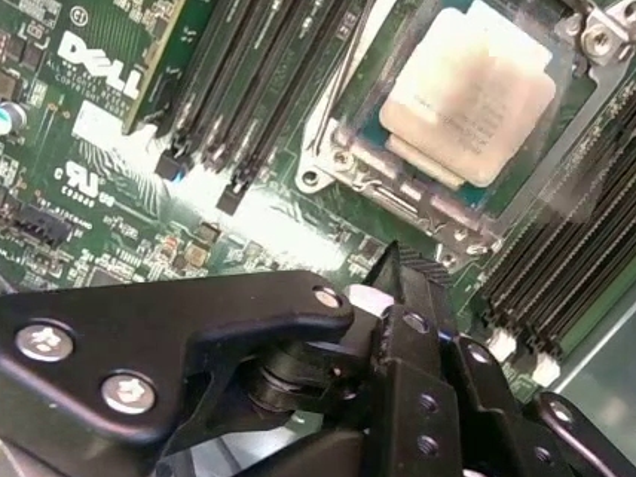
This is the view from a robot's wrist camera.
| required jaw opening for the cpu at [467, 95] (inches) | 1.7 |
